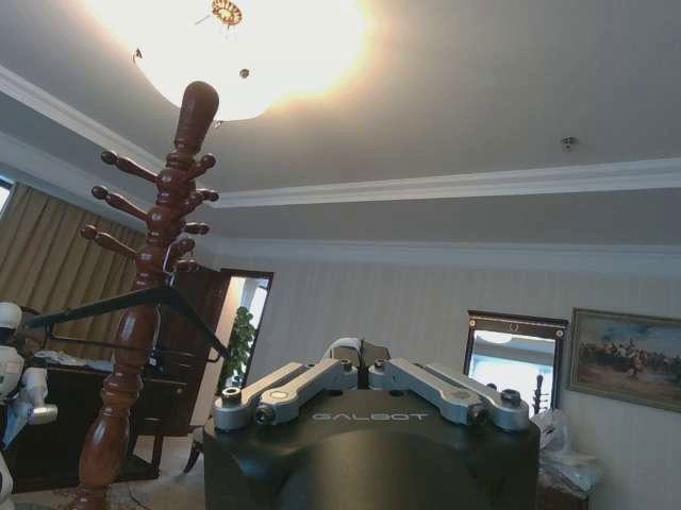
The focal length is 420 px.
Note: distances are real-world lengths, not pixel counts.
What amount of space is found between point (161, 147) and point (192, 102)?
2.744 meters

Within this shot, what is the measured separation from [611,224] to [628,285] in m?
0.544

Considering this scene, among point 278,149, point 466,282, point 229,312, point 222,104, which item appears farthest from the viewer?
point 229,312

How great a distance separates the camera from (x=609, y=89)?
180.8cm

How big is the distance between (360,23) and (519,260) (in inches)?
95.27

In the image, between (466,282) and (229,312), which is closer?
(466,282)

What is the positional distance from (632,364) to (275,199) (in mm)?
3031

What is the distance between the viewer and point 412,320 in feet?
12.371

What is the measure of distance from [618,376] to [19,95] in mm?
4545

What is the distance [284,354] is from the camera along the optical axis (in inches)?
173.61

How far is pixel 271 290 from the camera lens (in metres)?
4.805

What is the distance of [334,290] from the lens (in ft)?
14.222

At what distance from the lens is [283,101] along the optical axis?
2.436 meters

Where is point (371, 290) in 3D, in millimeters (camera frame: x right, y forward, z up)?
(358, 4095, -312)

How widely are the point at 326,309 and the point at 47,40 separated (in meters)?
3.064

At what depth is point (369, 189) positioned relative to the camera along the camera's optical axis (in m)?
3.239

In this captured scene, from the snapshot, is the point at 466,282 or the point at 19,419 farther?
the point at 466,282

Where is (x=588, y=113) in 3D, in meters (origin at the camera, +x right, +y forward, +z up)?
(1.214, 1.974, 0.699)

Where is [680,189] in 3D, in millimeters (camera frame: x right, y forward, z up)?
(1825, 2181, 367)

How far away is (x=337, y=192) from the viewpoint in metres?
3.408

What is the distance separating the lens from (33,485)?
2.626 metres

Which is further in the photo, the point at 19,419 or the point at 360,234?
the point at 360,234

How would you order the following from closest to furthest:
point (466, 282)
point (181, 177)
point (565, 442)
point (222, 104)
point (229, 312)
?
point (181, 177) < point (222, 104) < point (565, 442) < point (466, 282) < point (229, 312)
